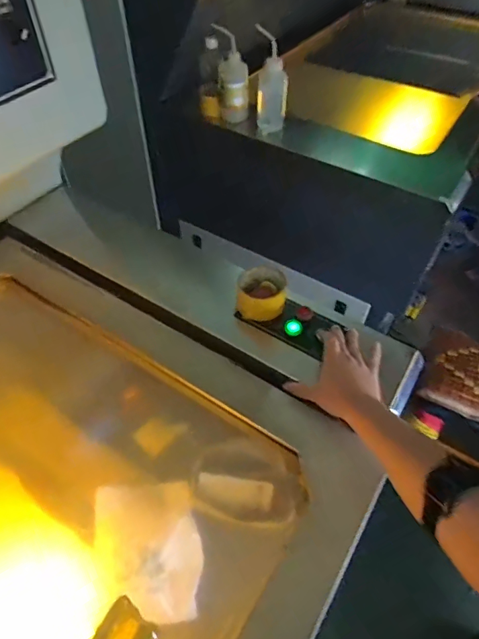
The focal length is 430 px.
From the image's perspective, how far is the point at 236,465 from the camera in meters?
0.838

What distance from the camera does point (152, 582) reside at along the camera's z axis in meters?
0.676

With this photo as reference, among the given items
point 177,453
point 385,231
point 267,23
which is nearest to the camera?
point 177,453

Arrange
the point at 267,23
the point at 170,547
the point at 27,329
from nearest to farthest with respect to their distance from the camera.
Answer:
the point at 170,547
the point at 27,329
the point at 267,23

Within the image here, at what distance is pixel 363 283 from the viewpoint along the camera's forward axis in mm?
1292

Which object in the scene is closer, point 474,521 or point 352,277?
point 474,521

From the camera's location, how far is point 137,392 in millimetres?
1128

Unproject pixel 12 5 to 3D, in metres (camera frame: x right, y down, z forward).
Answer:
(-0.286, -0.395, 0.539)

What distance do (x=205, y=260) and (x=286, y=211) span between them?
0.379 meters

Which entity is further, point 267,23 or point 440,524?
point 267,23

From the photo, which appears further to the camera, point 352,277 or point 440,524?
point 352,277

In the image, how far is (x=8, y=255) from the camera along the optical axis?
870 millimetres

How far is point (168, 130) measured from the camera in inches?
51.13

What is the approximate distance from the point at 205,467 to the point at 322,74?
5.650 ft

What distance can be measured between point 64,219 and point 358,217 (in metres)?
0.729

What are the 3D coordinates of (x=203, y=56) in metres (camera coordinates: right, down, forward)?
(-0.091, -0.674, 1.102)

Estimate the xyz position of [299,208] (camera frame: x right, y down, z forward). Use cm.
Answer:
(17.5, -32.2, 125.1)

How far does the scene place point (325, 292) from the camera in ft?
4.408

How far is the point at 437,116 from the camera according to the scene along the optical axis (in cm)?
161.8

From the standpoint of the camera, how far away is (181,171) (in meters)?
1.378

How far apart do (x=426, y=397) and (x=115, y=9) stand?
4.317 ft

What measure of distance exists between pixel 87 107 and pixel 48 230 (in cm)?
32.4

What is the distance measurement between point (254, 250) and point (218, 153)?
330 mm
